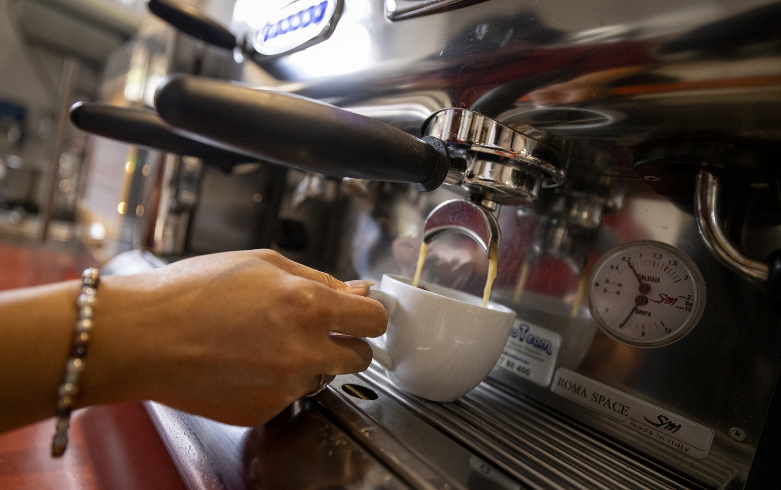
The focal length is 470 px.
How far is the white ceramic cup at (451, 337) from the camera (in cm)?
32.2
